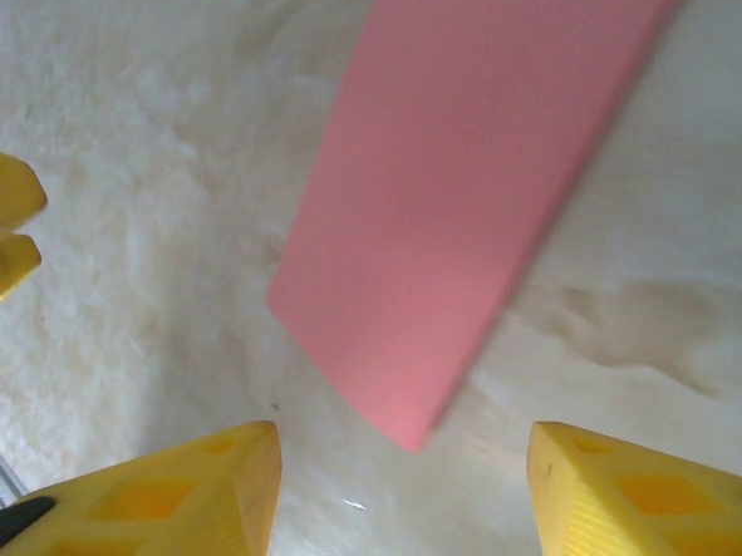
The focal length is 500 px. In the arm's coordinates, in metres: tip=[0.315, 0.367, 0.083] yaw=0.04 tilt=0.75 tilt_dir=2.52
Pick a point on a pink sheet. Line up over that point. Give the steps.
Pink sheet: pixel (495, 65)
Where the gripper would land: (541, 372)
Gap right in the image ~ -0.014 m
Gap up in the image ~ 0.096 m
Image right, in the arm's axes = (cos(yaw), sin(yaw)) = (cos(0.04), sin(0.04)) = (0.999, 0.040)
Image up, in the arm's axes = (-sin(yaw), cos(yaw)) = (-0.040, 0.999)
Move = gap right * image right + gap up * image up = -0.014 * (0.999, 0.040) + 0.096 * (-0.040, 0.999) = (-0.018, 0.095) m
New position = tip + move = (0.315, 0.367) + (-0.018, 0.095) = (0.297, 0.462) m
Length of the move = sqrt((-0.018)**2 + 0.095**2) = 0.097 m
Lined up to begin with (within 0.02 m)? 0.097 >= 0.02, so no
